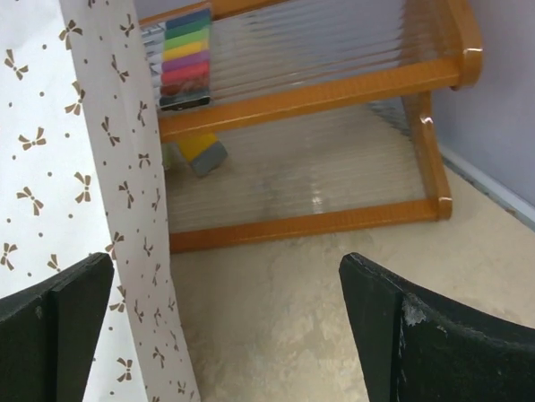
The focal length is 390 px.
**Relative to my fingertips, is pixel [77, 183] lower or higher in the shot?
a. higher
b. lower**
a.

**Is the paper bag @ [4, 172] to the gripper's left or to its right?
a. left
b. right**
a.

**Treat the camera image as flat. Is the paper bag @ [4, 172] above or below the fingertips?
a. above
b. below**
a.

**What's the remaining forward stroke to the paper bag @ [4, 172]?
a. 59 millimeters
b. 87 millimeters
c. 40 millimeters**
b.

